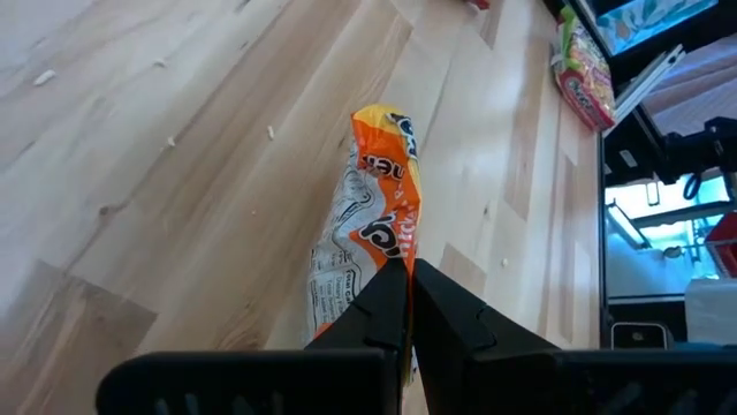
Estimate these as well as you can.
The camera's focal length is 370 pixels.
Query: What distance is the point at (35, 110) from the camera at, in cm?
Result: It's about 12.9cm away.
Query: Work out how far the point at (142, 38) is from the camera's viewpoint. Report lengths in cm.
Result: 15.9cm from the camera.
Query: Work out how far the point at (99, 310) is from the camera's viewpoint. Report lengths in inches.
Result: The depth is 5.0in.
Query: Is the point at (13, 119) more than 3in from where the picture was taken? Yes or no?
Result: yes
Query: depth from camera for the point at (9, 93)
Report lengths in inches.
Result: Somewhere near 5.0in.
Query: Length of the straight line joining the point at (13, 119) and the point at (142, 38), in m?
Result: ~0.059m
